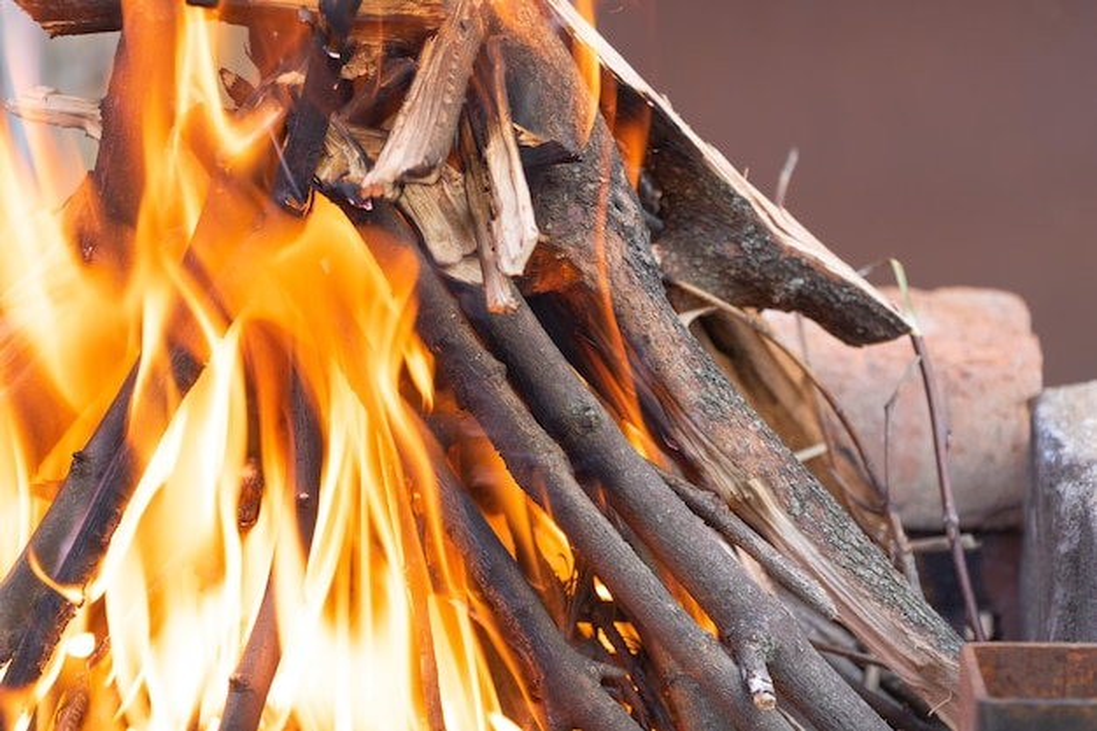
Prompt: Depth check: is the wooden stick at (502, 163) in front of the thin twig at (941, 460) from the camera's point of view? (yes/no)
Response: yes

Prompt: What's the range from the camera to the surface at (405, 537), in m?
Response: around 0.769 m

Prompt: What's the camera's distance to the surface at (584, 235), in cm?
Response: around 76.6 cm

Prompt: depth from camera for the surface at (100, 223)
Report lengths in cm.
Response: around 77.5 cm

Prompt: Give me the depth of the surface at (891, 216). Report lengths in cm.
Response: around 119.3 cm

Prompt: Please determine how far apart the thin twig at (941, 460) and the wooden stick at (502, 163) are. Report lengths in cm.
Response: around 37.1 cm

